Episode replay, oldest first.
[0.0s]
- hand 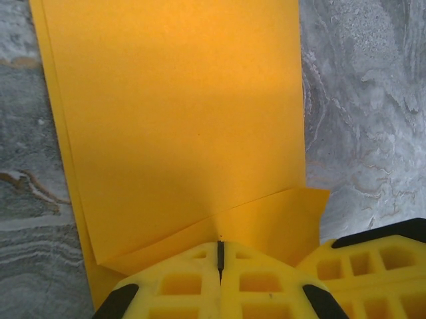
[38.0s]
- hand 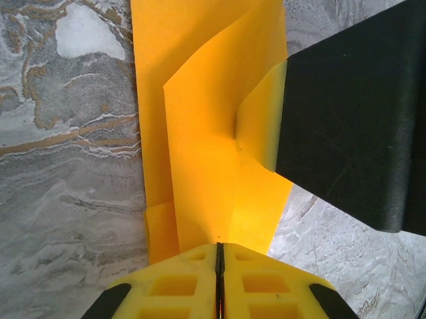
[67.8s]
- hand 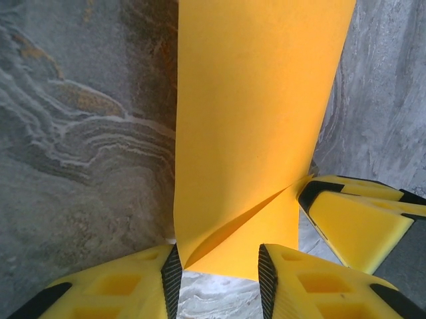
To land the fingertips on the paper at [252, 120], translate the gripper 1.2 cm to the right, 4.3 cm up and 2.5 cm forward.
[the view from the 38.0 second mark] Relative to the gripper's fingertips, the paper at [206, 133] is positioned 0.6 cm to the left, 3.4 cm up and 3.6 cm forward.
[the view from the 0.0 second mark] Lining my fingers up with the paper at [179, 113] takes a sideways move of 1.3 cm to the left.
